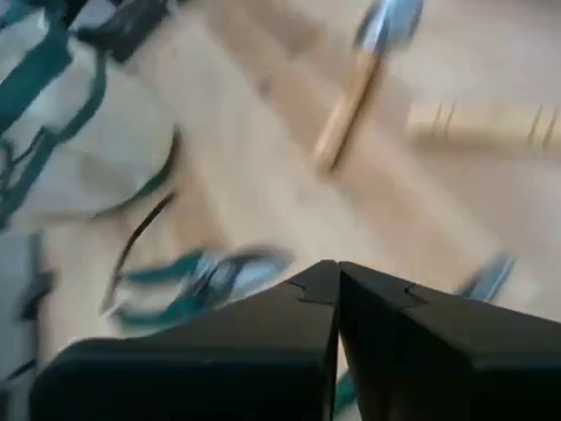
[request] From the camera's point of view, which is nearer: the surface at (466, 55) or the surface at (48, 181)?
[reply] the surface at (466, 55)
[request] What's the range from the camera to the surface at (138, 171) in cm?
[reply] 34.3 cm
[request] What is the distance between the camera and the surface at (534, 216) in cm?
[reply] 17.5 cm
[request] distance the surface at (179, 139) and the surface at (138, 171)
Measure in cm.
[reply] 6.0 cm
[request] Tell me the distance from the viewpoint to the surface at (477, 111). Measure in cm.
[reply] 21.2 cm
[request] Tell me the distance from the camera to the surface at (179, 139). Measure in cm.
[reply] 38.4 cm
